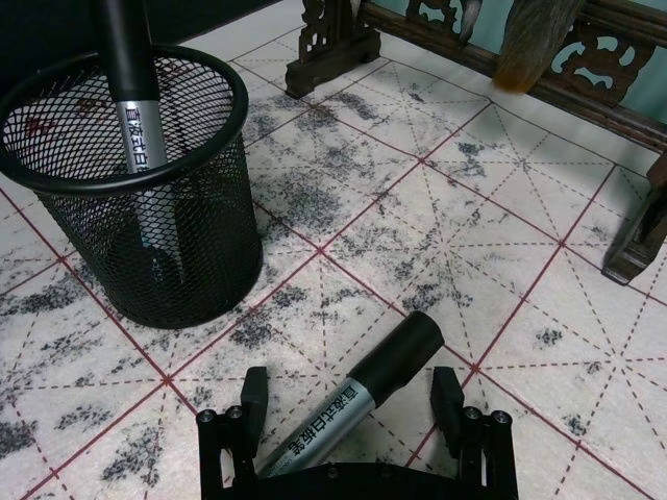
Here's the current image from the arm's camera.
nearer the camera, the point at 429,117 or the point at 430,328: point at 430,328
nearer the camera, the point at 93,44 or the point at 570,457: point at 570,457
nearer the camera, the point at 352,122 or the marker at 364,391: marker at 364,391
